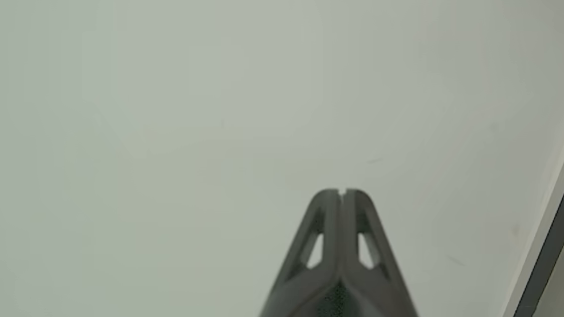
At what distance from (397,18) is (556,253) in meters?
0.53

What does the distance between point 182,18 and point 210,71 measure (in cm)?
7.6

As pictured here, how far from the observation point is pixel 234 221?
32.51 inches

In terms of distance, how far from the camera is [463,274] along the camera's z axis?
869 mm

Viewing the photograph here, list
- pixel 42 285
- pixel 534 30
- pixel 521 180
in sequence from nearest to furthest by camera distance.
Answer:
pixel 534 30, pixel 521 180, pixel 42 285

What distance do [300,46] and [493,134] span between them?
324 mm

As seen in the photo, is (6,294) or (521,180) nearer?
(521,180)

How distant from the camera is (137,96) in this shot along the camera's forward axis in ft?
2.36

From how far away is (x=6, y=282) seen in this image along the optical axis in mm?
909

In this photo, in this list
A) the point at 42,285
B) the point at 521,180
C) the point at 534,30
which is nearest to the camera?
the point at 534,30

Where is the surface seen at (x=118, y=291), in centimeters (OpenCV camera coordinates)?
(-29.1, 23.8, 91.4)

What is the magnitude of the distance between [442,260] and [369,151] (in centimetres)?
27.4

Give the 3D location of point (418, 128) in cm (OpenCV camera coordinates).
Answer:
(20.3, -4.7, 72.2)

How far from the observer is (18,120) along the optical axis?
746 millimetres

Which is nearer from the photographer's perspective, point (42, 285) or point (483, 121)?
point (483, 121)

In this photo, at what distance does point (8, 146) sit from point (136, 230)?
22.2cm

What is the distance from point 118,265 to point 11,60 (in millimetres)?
371

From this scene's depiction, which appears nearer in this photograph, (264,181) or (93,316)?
(264,181)

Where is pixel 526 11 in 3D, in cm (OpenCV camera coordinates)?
(32.7, -19.9, 62.7)

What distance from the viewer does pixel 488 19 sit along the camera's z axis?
0.64m

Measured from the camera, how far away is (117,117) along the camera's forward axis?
0.74m

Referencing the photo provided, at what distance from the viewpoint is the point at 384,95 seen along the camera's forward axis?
2.288 feet

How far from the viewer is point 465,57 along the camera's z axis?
0.66 metres
